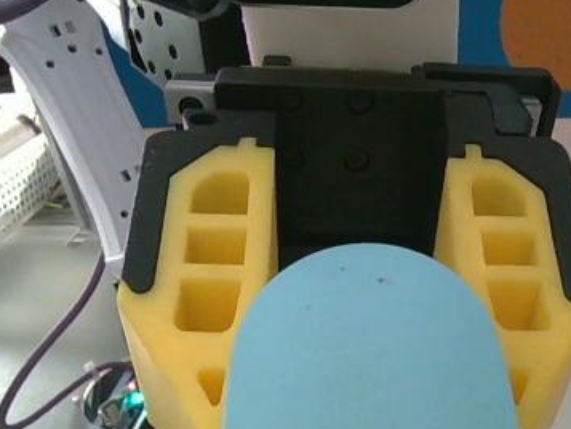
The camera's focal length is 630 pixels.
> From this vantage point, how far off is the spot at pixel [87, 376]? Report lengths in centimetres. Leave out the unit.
59.0
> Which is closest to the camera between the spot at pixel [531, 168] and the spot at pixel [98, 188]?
spot at pixel [531, 168]
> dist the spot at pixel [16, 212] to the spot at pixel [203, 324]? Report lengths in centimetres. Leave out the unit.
79.7
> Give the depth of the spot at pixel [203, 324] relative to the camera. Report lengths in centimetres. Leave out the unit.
11.3
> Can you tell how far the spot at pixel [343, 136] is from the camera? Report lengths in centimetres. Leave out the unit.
14.6
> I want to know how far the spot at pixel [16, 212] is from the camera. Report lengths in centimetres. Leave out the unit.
84.3
